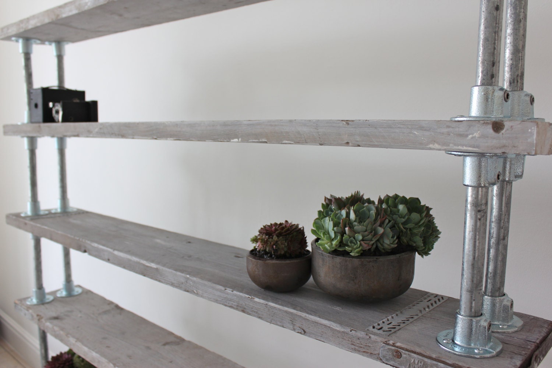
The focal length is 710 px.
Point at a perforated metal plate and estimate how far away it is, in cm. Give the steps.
Pixel: (408, 314)
Edges: (367, 329), (445, 296)
Apparent span = sqrt((445 - 367)^2 + (329 - 296)^2) = 85 px
Actual span: about 13.2 cm
Distance = focal length * actual span / apparent span = 710 * 13.2 / 85 = 110.3 cm
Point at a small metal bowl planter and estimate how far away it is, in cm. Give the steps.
Pixel: (363, 275)
Edges: (313, 272), (413, 278)
Apparent span = sqrt((413 - 313)^2 + (278 - 272)^2) = 100 px
Actual span: about 15.5 cm
Distance = focal length * actual span / apparent span = 710 * 15.5 / 100 = 110.0 cm
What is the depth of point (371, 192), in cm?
141.3
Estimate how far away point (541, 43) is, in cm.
116.8
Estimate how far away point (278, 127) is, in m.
1.088
